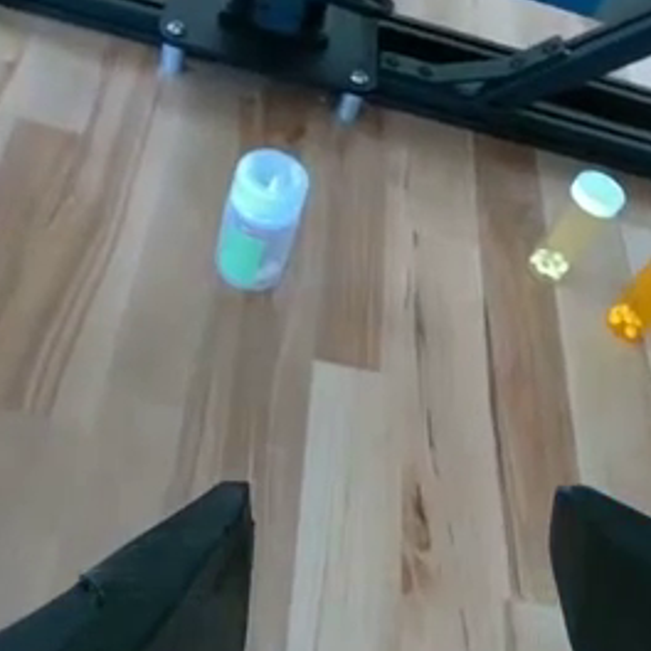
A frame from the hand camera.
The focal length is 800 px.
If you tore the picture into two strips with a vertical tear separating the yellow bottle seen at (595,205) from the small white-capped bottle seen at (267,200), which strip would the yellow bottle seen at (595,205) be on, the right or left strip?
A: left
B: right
B: right
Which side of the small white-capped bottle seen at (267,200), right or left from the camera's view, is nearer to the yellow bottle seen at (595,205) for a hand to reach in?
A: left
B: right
B: right
